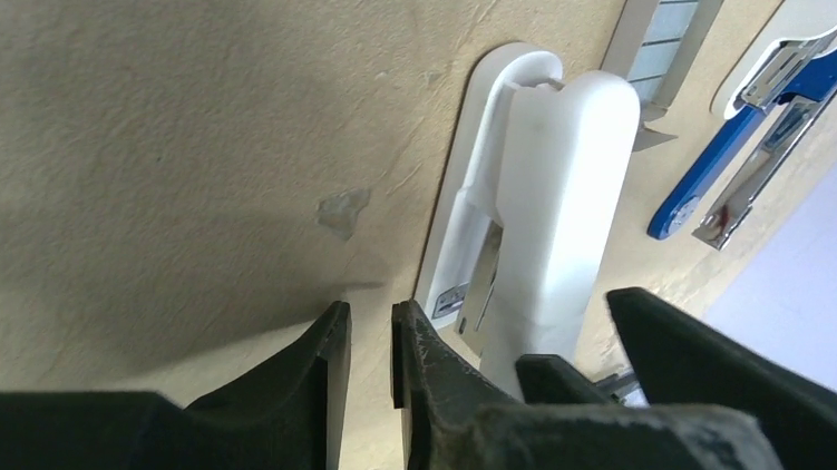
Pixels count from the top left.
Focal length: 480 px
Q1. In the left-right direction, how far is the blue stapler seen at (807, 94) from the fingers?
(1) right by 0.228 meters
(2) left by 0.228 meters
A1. 1

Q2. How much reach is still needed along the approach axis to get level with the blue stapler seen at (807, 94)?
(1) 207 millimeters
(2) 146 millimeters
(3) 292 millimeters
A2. 2

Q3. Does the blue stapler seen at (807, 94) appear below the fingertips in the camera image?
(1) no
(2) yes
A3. 1

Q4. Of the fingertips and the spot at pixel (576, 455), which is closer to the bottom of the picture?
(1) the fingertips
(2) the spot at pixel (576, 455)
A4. 2

